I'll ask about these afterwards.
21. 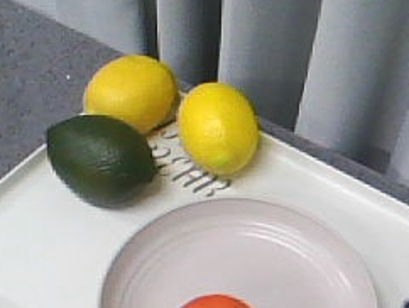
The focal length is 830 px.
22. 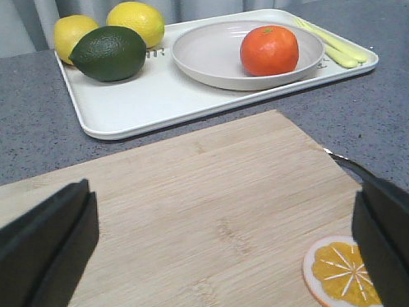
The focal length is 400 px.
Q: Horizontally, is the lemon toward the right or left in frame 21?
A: left
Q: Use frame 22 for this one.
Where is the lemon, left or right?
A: left
